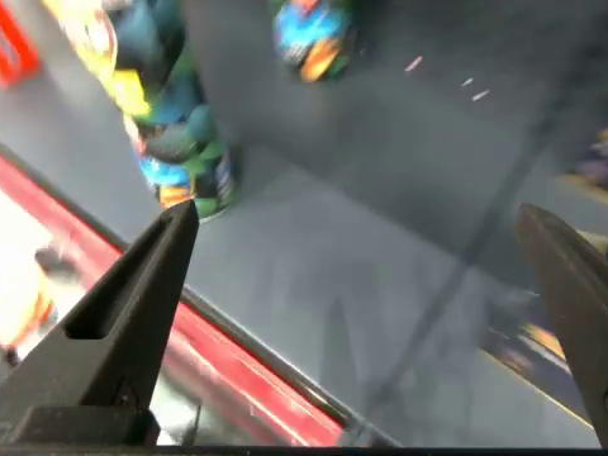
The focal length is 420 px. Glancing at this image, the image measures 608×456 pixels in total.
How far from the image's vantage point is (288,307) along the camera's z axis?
295mm

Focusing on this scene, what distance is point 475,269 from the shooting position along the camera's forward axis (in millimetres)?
309

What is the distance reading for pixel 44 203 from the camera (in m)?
0.359

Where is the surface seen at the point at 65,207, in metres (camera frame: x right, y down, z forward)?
(-0.197, -0.017, 0.354)

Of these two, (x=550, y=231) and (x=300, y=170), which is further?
(x=300, y=170)

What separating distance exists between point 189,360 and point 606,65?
0.402m

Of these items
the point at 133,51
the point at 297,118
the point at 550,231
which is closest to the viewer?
the point at 550,231

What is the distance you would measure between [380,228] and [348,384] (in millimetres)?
123

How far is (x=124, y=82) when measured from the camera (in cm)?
21.6

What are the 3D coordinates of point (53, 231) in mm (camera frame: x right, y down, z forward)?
(-215, 3, 369)

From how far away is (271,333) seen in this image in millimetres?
285

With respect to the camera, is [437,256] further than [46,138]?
No

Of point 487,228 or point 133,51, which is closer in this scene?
point 133,51

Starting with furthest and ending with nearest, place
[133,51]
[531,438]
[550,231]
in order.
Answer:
[531,438]
[133,51]
[550,231]

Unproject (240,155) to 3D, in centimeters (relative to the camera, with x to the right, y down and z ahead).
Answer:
(-5.6, -6.4, 36.9)

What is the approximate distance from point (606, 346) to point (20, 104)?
50.9 centimetres

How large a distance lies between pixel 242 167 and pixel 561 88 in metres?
0.285

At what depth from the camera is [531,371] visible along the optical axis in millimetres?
270

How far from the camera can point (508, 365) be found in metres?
0.273

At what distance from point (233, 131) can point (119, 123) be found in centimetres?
11.1

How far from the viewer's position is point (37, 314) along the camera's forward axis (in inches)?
18.30

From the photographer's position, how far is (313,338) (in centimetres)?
28.3

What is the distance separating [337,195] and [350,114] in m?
0.095
